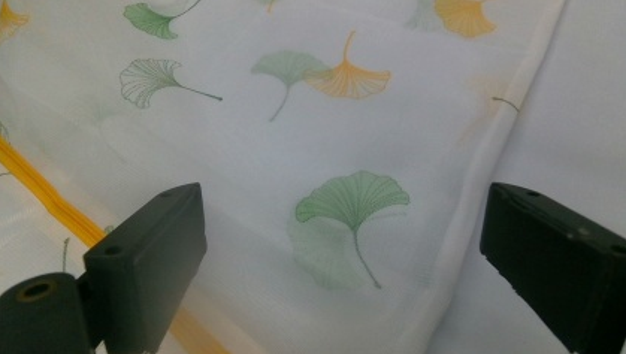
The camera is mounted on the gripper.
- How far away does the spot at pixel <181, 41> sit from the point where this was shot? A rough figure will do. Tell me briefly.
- Looking through the camera, the spot at pixel <181, 41> is about 25 cm away.
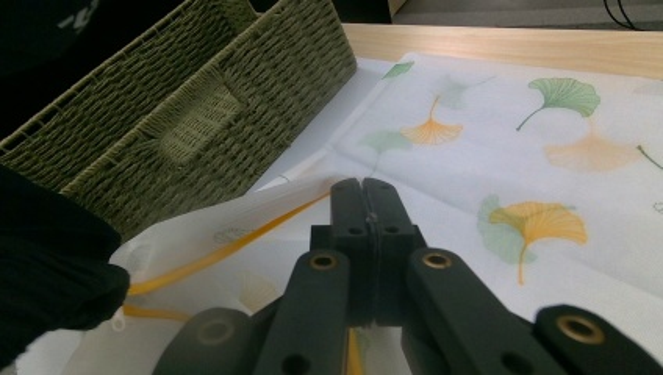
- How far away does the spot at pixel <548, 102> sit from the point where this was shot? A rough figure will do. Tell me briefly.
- Looking through the camera, the spot at pixel <548, 102> is about 27 cm away.
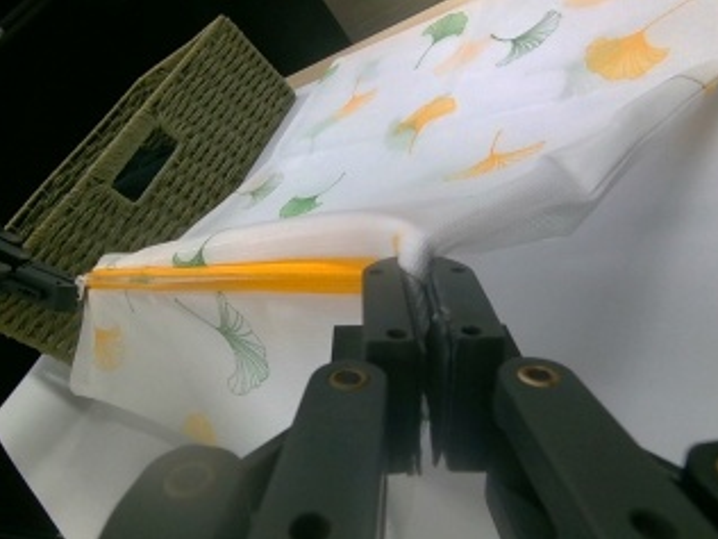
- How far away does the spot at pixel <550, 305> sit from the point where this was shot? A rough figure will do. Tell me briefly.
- Looking through the camera, the spot at pixel <550, 305> is about 21 cm away.
